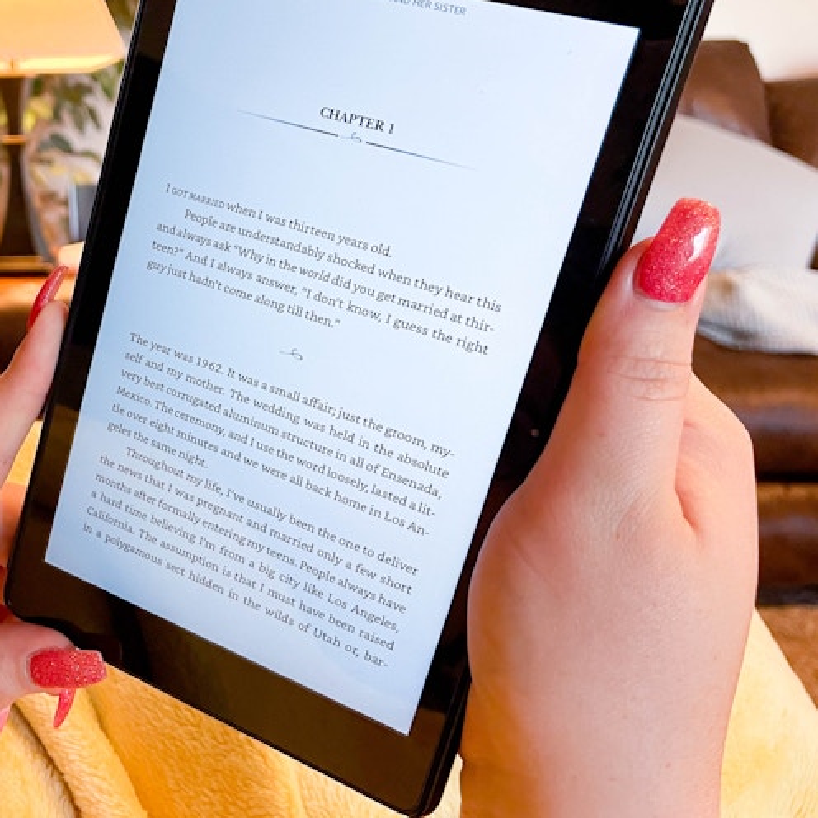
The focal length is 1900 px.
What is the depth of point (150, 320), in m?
1.18
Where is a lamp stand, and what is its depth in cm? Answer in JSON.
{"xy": [17, 182], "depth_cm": 335.6}
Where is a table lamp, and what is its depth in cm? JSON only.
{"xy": [15, 33], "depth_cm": 300.7}
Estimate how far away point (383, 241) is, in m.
1.11
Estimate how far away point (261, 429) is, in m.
1.15
